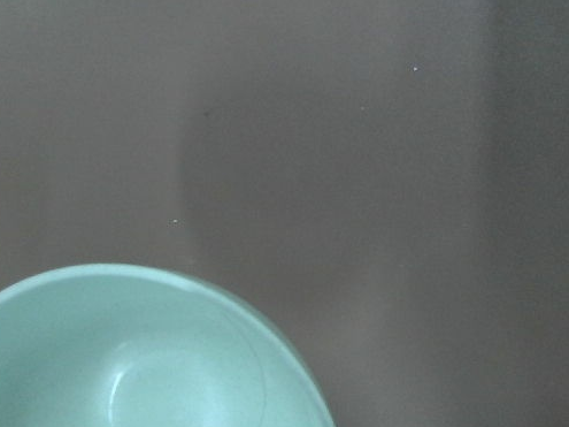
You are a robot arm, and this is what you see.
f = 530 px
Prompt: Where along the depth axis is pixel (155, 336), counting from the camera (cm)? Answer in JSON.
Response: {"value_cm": 20.4}

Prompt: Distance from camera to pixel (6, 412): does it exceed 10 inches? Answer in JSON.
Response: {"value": false}

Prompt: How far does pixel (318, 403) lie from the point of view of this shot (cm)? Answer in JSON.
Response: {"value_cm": 17.5}

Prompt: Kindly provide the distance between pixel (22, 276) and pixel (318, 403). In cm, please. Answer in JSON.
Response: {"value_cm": 30.5}

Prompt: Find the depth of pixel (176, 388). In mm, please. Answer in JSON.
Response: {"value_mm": 206}

